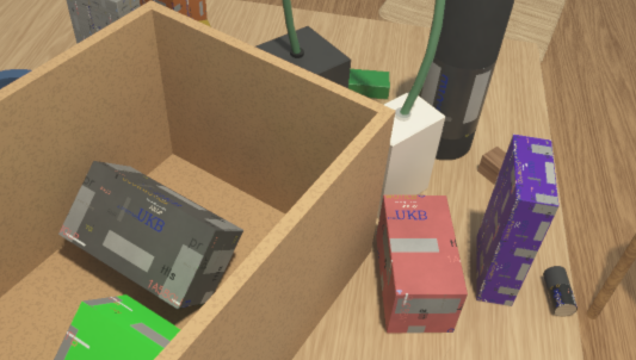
Q1. Is the block at column 370, row 82 more in the foreground than the battery at column 560, row 291?
A1. nope

Q2. For this image, determine the depth of the box at column 419, row 265.
A2. approx. 0.665 metres

Q3. Camera-to-point at column 316, row 37 range?
A3. approx. 0.895 metres

Q4. What's the distance to the point at column 396, row 16 from the camera position?
A4. approx. 1.664 metres

Q5. Which has the larger depth value, the point at column 99, row 41 or the point at column 178, row 185?
A5. the point at column 178, row 185

Q6. I'd like to know how much farther the point at column 321, row 20 is than the point at column 137, row 248 from where the camera is.
A6. approx. 0.414 metres

Q7. Range to the point at column 415, row 246?
A7. approx. 0.681 metres

